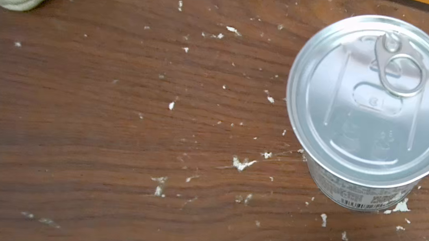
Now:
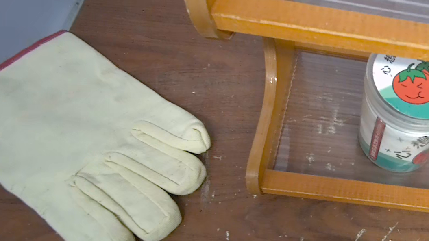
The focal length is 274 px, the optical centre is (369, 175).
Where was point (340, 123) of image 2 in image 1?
out of view
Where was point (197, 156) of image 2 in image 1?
out of view
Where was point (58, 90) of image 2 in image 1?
out of view
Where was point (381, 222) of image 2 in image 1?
hidden
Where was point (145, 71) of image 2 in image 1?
out of view
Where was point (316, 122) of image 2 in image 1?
out of view
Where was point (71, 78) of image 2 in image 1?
out of view
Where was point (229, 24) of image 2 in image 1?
out of view
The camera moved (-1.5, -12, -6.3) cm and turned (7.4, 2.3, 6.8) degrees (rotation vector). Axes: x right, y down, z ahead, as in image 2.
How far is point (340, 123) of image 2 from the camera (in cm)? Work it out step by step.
In image 1: out of view, so can't triangulate
Depth ≈ 30.9 cm
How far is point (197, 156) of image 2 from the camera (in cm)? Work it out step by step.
In image 1: out of view, so can't triangulate
Depth ≈ 27.9 cm
